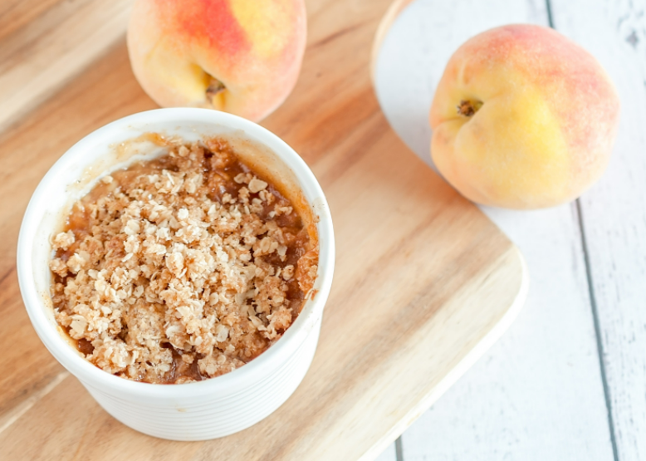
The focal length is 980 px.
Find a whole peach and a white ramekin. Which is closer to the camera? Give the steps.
Whole peach: at (523, 118), depth ≈ 34.0 cm
White ramekin: at (172, 399), depth ≈ 28.1 cm
Compare the depths: 28.1 < 34.0
Closer to the camera: white ramekin
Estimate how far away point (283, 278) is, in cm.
30.8
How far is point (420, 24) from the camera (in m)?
0.436
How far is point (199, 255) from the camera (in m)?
0.303
